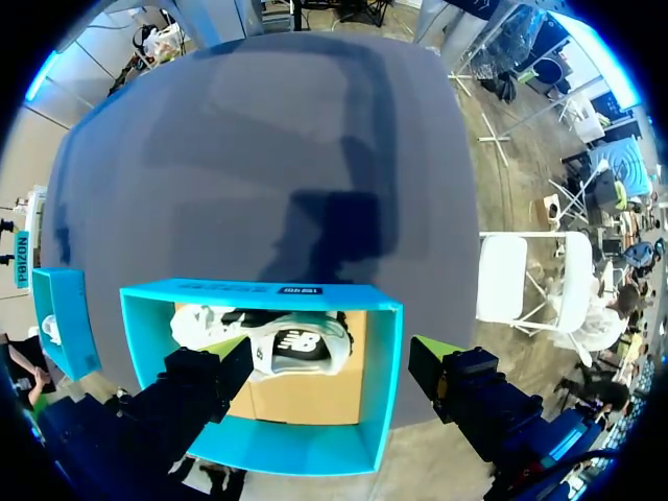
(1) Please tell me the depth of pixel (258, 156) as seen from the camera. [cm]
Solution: I'd say 34.8 centimetres.
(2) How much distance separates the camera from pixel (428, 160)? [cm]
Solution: 36.9 centimetres, roughly.
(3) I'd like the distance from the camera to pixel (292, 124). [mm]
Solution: 352 millimetres, roughly.
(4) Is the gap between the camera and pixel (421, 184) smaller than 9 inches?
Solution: No.
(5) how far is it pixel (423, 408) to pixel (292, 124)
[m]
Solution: Just about 0.638 metres.
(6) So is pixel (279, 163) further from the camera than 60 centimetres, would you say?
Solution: No.
